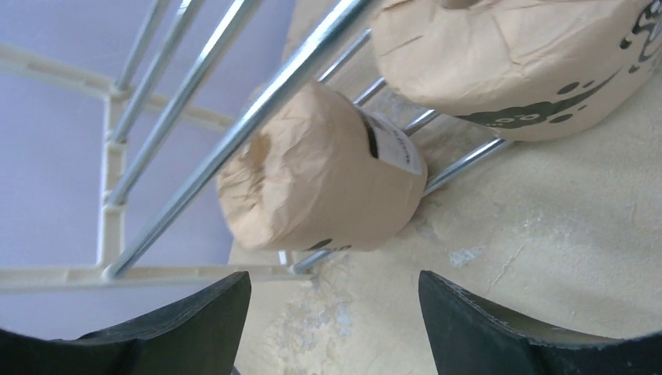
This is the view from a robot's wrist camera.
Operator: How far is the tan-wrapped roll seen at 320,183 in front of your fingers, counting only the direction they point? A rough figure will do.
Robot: 2 in.
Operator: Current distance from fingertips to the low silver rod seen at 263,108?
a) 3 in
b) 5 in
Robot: a
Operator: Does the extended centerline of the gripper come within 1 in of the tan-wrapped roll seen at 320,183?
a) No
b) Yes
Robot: b
